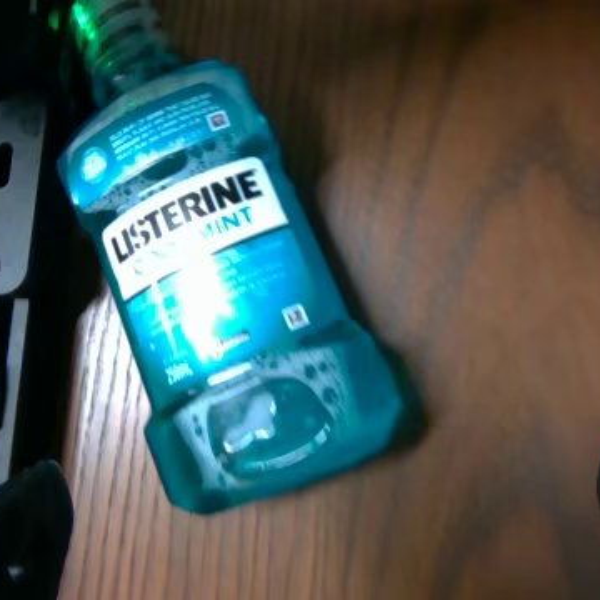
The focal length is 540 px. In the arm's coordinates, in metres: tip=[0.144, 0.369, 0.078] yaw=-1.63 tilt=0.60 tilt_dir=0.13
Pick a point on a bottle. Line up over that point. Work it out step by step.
Bottle: at (279, 402)
Where the gripper would land: (343, 453)
Offset right in the image ≈ -0.018 m
Offset up in the image ≈ 0.014 m
Image right, in the arm's axes = (cos(yaw), sin(yaw)) = (cos(-1.63), sin(-1.63)) = (-0.059, -0.998)
Image up, in the arm's axes = (-sin(yaw), cos(yaw)) = (0.998, -0.059)
Move = offset right × image right + offset up × image up = -0.018 × (-0.059, -0.998) + 0.014 × (0.998, -0.059) = (0.015, 0.017) m
Goal = tip + move = (0.144, 0.369) + (0.015, 0.017) = (0.159, 0.386) m
Distance to move = √(0.015² + 0.017²) = 0.023 m
Lined up before the move (within 0.02 m)? 0.023 ≥ 0.02, so no
